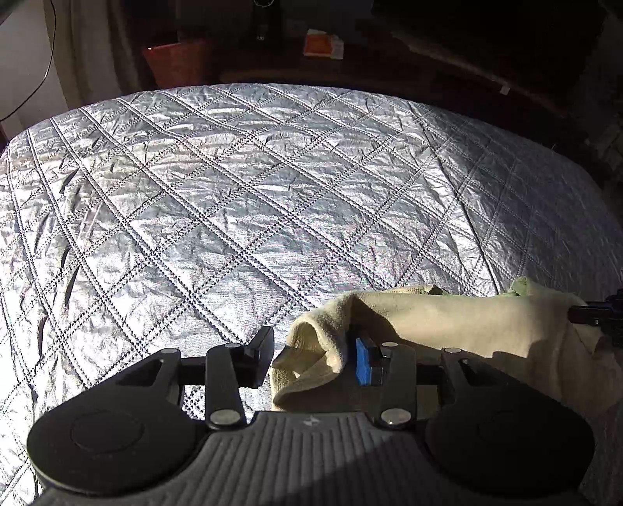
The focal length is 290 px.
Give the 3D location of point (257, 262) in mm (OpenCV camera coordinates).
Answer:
(-38, -1, 201)

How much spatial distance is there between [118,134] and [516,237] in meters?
0.48

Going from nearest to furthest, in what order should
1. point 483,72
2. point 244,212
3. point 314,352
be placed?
point 314,352 → point 244,212 → point 483,72

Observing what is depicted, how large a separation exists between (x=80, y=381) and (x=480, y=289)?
31.4 centimetres

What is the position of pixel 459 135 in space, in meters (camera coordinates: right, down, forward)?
(0.211, -0.184, 0.345)

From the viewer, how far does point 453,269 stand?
22.4 centimetres

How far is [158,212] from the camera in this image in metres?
0.21

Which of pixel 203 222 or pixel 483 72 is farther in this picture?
pixel 483 72

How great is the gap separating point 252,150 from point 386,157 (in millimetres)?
139

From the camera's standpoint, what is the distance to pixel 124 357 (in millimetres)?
151

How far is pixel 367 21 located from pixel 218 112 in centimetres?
87.0

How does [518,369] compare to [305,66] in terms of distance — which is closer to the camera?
[518,369]

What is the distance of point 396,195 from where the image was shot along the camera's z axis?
10.15 inches

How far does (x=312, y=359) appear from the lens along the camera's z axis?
0.14 metres

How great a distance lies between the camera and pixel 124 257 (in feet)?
0.61

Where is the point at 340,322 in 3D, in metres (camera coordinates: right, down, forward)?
(0.014, 0.028, 0.138)

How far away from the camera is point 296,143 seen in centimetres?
27.5

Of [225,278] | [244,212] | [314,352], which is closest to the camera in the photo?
[314,352]

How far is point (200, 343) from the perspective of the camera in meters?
0.17

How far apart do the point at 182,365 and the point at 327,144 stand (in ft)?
0.85

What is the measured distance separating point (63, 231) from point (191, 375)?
8.83 inches

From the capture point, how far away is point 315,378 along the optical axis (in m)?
0.13

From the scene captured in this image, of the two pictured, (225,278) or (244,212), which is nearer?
(225,278)
